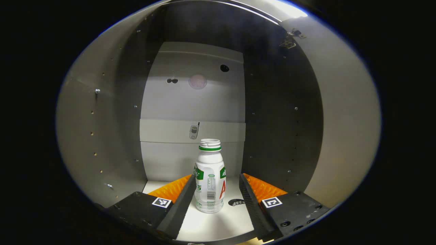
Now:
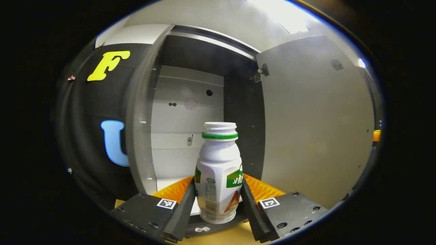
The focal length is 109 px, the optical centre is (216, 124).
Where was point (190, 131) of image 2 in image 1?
[197, 118]
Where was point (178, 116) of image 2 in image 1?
[181, 96]
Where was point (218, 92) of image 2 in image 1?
[237, 68]
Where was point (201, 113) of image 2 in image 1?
[213, 93]
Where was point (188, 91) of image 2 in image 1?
[196, 65]
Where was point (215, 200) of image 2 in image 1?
moved
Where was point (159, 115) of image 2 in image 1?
[154, 94]
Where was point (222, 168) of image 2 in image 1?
moved
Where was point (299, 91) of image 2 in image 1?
out of view
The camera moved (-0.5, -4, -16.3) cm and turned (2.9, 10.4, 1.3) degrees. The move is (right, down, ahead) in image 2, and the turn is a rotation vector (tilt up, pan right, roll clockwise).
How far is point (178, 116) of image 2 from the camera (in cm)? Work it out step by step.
Same point in image 1: (181, 96)
Lens distortion: too large to triangulate
Depth ~ 45.8 cm
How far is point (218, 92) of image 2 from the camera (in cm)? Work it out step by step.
Same point in image 1: (237, 68)
Lens distortion: too large to triangulate
Depth ~ 56.3 cm
